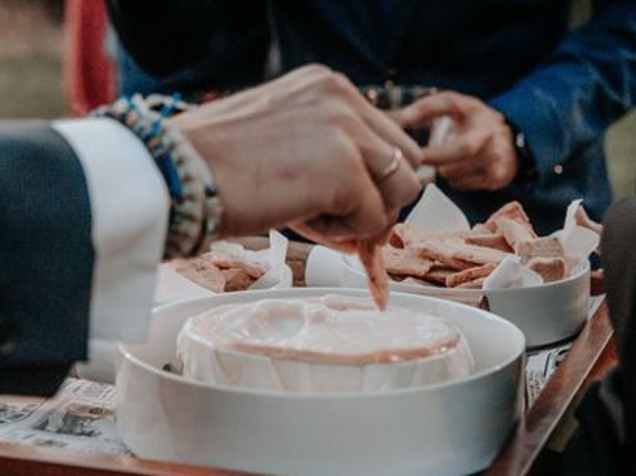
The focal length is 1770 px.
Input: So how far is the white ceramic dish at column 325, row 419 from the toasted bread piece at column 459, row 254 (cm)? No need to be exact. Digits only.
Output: 26
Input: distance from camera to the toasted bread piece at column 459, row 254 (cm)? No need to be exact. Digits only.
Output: 100
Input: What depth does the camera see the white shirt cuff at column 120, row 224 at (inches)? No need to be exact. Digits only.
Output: 29
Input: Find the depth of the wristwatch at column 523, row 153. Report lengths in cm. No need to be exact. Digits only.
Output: 129
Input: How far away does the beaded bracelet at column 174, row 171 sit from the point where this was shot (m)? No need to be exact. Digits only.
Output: 0.75
